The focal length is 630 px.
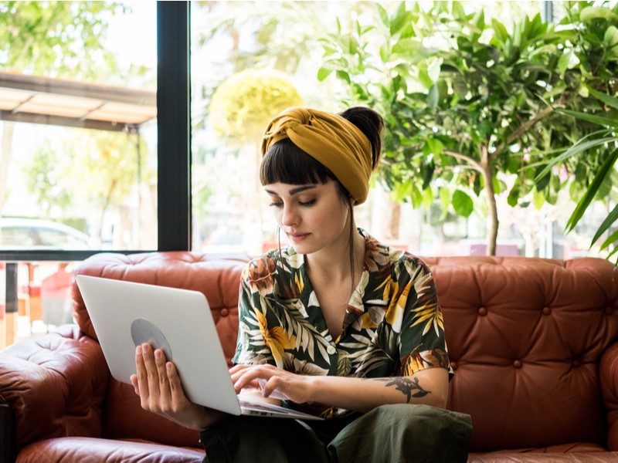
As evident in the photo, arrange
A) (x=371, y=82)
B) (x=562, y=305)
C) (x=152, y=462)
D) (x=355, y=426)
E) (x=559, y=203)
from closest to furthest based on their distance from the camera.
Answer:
(x=355, y=426)
(x=152, y=462)
(x=562, y=305)
(x=371, y=82)
(x=559, y=203)

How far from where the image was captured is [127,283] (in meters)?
1.13

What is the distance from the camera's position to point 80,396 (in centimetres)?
183

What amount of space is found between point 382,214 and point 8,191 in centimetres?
152

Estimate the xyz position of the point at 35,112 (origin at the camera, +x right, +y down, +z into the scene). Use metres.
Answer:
(-1.08, -0.47, 2.48)

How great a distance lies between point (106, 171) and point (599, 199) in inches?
73.8

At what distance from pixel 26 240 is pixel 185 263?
0.78 m

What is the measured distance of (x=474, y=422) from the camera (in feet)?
6.36

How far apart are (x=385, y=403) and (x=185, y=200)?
4.75 feet

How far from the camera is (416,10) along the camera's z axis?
214 centimetres

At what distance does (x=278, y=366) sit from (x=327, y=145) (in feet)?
1.69

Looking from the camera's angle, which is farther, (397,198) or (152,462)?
(397,198)

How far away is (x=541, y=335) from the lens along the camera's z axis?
1988 millimetres

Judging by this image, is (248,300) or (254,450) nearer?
(254,450)

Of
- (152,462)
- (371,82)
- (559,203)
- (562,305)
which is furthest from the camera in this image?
(559,203)

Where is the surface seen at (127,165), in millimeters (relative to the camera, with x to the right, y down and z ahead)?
(-730, -266, 2531)

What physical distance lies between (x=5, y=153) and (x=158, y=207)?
0.64 meters

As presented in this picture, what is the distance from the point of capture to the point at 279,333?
148 cm

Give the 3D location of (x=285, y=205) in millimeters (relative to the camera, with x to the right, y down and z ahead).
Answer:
(-52, -57, 1380)

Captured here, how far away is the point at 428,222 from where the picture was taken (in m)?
2.75

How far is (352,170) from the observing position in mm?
1403

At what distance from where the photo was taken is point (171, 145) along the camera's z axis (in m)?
2.47
